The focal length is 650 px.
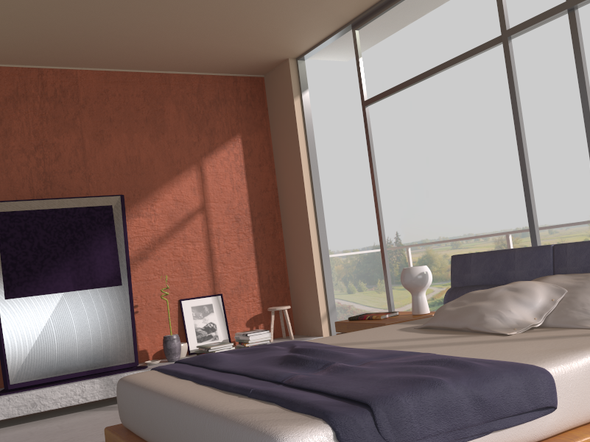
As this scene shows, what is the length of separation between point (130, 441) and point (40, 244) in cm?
303

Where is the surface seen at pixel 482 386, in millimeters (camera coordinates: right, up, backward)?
(602, -531, -2091)

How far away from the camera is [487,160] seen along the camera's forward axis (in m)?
22.8

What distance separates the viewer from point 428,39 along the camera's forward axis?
23377 mm

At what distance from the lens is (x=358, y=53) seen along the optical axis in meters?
5.97

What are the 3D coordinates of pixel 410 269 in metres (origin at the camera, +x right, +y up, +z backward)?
(0.81, -0.34, -4.59)

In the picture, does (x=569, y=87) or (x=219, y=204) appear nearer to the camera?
(x=219, y=204)

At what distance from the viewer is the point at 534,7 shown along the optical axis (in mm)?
22788

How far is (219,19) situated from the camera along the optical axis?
18.2 ft

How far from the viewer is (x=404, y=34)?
2354 cm

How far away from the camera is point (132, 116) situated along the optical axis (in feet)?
21.3

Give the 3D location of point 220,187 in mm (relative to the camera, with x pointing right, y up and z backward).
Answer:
(-782, 348, -6865)

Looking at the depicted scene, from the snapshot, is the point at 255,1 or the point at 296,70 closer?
the point at 255,1

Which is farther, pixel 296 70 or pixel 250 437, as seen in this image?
pixel 296 70

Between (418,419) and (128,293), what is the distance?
429 centimetres

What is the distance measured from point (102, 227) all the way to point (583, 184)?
20079 millimetres

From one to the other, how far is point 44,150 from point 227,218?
1.92 meters

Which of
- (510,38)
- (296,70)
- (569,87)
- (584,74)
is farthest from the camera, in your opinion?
(569,87)

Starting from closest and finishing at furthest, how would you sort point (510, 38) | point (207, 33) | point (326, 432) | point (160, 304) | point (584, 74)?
point (326, 432)
point (584, 74)
point (510, 38)
point (207, 33)
point (160, 304)

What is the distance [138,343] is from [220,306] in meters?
0.91

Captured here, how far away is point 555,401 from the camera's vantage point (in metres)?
2.21

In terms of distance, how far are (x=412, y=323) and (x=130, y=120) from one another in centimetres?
377

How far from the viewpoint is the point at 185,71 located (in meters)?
6.81
